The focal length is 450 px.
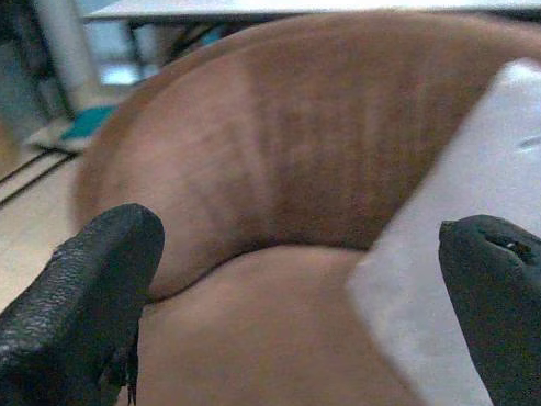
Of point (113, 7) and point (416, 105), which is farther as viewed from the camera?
point (113, 7)

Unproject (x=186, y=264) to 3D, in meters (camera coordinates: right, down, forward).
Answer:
(-0.141, 0.103, 0.752)

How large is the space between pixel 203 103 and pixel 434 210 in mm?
393

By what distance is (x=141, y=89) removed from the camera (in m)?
0.735

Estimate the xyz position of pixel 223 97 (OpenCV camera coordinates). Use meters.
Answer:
(-0.076, -0.174, 0.730)

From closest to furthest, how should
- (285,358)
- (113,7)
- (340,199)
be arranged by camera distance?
(285,358) < (340,199) < (113,7)

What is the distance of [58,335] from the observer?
61mm

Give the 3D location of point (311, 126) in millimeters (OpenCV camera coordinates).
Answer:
(67, -125, 733)

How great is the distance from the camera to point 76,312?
64 mm

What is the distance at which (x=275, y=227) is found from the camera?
816 mm

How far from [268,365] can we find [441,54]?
1.720ft

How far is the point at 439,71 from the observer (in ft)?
2.224

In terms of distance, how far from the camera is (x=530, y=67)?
0.579 metres

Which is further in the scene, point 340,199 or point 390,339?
point 340,199

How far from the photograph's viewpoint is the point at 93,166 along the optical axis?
67.1cm

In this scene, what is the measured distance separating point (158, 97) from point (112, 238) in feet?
2.210

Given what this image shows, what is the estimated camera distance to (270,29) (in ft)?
2.538

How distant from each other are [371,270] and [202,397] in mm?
275

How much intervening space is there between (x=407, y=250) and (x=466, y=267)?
18.64 inches

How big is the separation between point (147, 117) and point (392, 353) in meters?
0.484

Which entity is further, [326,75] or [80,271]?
[326,75]

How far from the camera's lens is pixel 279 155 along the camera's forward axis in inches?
29.56

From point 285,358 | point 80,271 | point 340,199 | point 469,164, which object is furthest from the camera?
point 340,199
